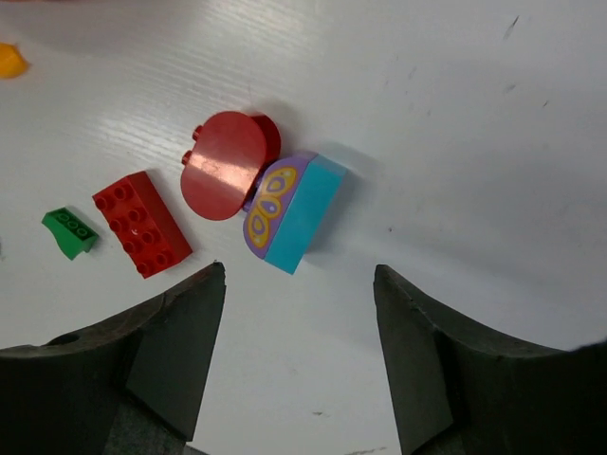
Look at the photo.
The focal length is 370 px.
- Suppose the teal-and-purple block seen at (323, 175) got nudged directly toward the green brick seen at (74, 237). Would it move to the left or right in the image?
- left
- To pass between the teal-and-purple block seen at (323, 175) and the green brick seen at (74, 237) without going around either, which side of the teal-and-purple block seen at (323, 175) should the fingers skim past, right or left?
- left
